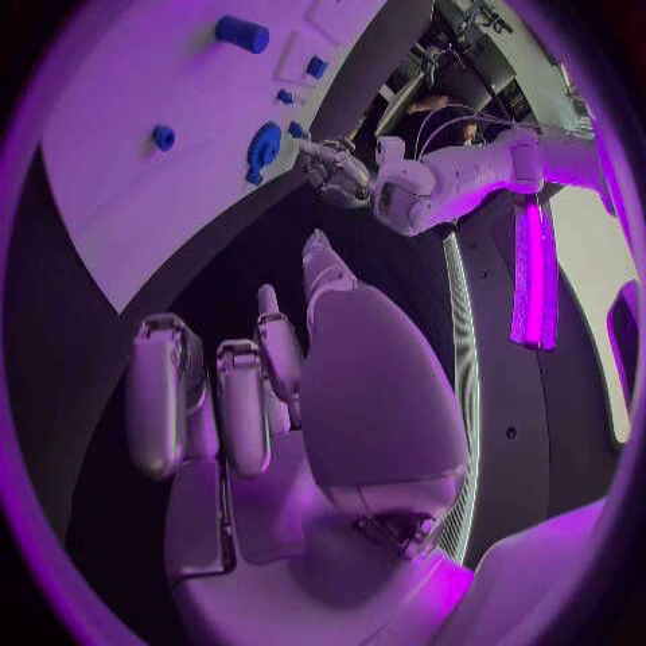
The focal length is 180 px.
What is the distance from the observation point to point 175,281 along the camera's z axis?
237mm

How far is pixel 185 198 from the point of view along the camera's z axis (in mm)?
150

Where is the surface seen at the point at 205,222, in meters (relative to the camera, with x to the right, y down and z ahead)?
(-0.161, -0.115, 0.216)

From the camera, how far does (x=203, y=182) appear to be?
6.37 inches

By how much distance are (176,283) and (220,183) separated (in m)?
0.148

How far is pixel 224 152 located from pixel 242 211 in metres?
0.170

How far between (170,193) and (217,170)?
67mm

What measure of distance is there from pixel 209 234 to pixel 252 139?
0.472ft

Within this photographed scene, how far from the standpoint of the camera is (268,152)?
8.15 inches

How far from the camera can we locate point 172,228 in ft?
0.523

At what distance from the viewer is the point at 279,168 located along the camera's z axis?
1.020 ft

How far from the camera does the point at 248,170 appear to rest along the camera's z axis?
22.5cm

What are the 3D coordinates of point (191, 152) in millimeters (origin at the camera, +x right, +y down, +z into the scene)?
(-118, -127, 117)

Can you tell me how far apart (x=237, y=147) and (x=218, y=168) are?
0.032m

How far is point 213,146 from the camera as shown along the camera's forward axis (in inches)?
5.38

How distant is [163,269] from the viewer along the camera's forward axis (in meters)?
0.191

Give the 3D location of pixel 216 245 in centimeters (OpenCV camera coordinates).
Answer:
(-19.3, -11.7, 30.1)
